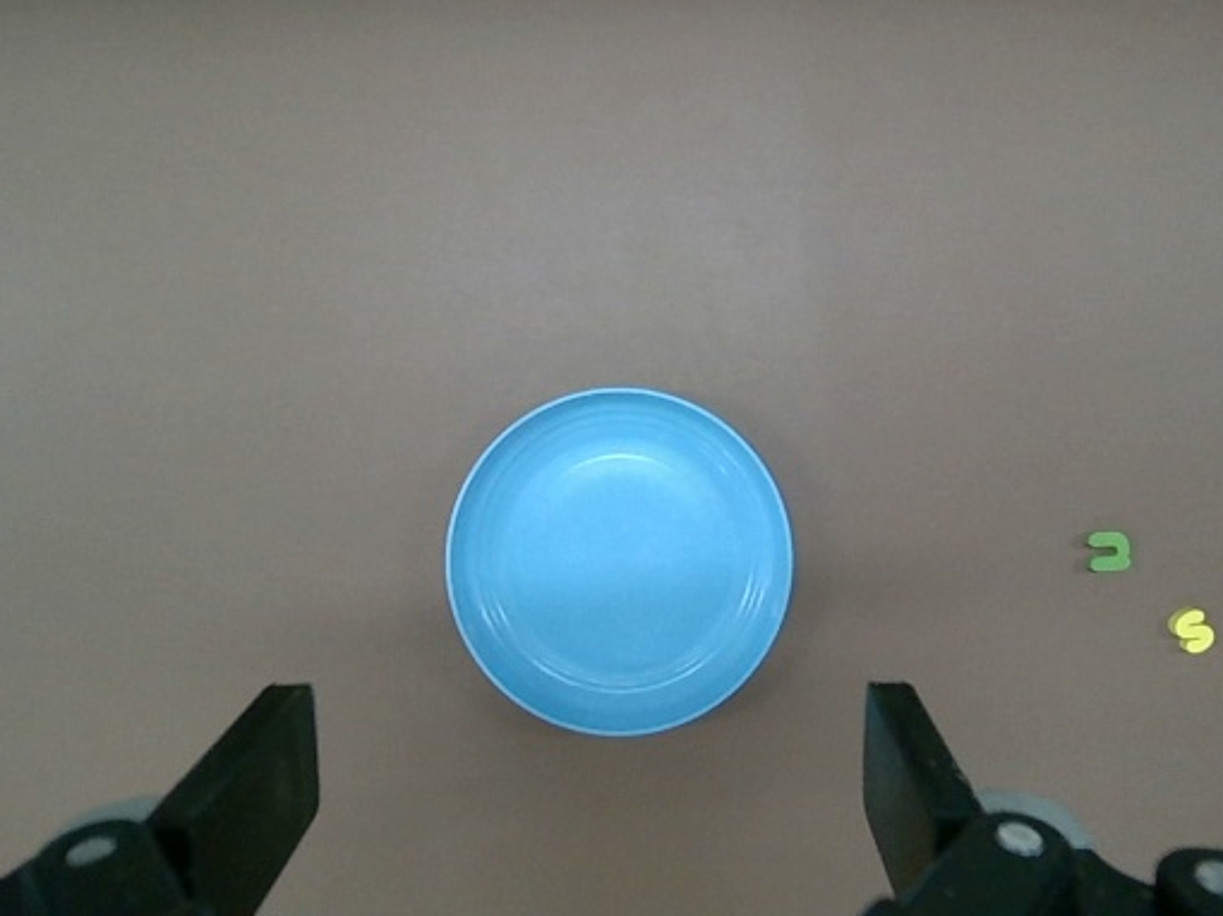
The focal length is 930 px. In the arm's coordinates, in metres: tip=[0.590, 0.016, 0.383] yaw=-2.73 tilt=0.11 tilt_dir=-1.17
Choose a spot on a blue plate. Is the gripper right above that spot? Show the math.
Blue plate: pixel (622, 550)
Spot straight below the gripper: (637, 468)
Gap right in the picture: about -0.010 m
Gap up in the picture: about -0.048 m
Picture right, in the arm's axes = (cos(yaw), sin(yaw)) = (cos(-2.73), sin(-2.73)) = (-0.916, -0.400)
Picture up, in the arm's axes = (-sin(yaw), cos(yaw)) = (0.400, -0.916)
Move = gap right * picture right + gap up * picture up = -0.010 * (-0.916, -0.400) + (-0.048) * (0.400, -0.916) = (-0.010, 0.048) m
New position = tip + move = (0.590, 0.016) + (-0.010, 0.048) = (0.580, 0.064) m
Length of the move = sqrt((-0.010)^2 + 0.048^2) = 0.049 m
Lined up (within 0.02 m)? 0.049 >= 0.02, so no
